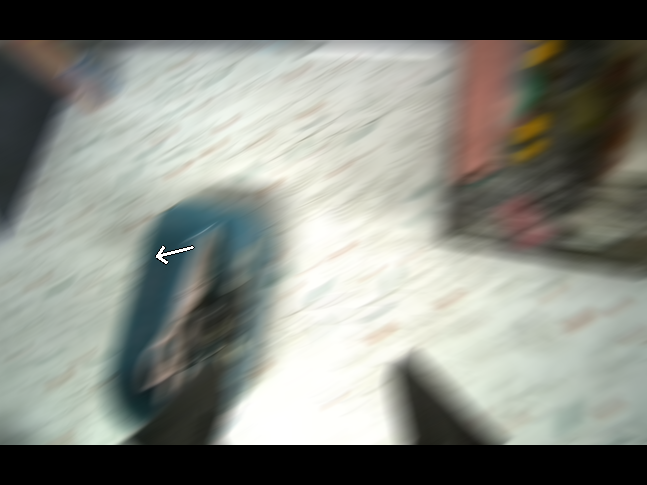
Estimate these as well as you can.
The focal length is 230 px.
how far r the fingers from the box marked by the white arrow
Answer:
That's about 29.8cm.
